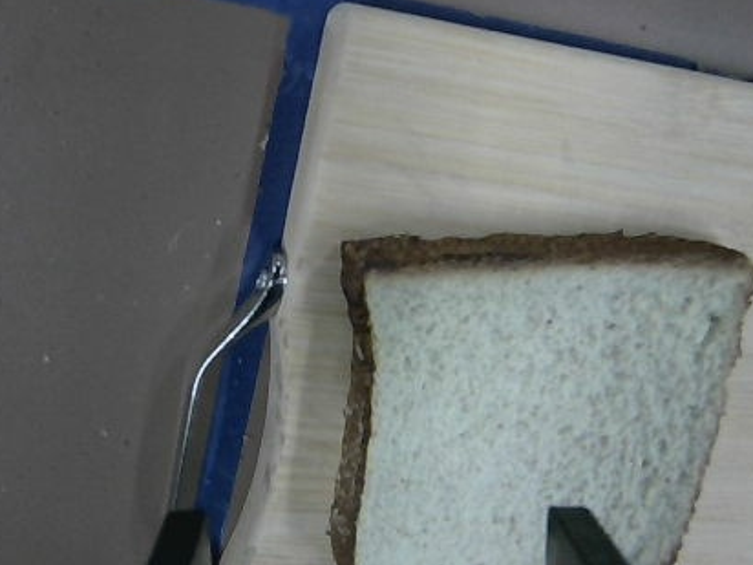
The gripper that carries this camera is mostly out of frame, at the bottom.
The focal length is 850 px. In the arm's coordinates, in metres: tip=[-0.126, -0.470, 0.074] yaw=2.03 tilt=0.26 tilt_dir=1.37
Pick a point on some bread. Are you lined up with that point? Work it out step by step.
Bread: at (534, 372)
Going straight down, the gripper lands at: (306, 400)
Gap right in the image ≈ 0.055 m
Gap up in the image ≈ 0.008 m
Image right, in the arm's axes = (cos(yaw), sin(yaw)) = (cos(2.03), sin(2.03)) = (-0.443, 0.896)
Image up, in the arm's axes = (-sin(yaw), cos(yaw)) = (-0.896, -0.443)
Move = gap right × image right + gap up × image up = 0.055 × (-0.443, 0.896) + 0.008 × (-0.896, -0.443) = (-0.032, 0.046) m
New position = tip + move = (-0.126, -0.470) + (-0.032, 0.046) = (-0.158, -0.424) m
Length of the move = √((-0.032)² + 0.046²) = 0.056 m
Lined up (within 0.02 m)? 0.056 ≥ 0.02, so no
